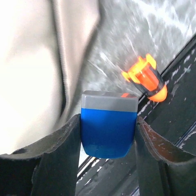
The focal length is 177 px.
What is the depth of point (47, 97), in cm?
17.2
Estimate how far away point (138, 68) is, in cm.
17.0
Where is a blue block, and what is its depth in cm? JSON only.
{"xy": [107, 134], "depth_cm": 13.8}
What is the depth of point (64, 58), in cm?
15.8
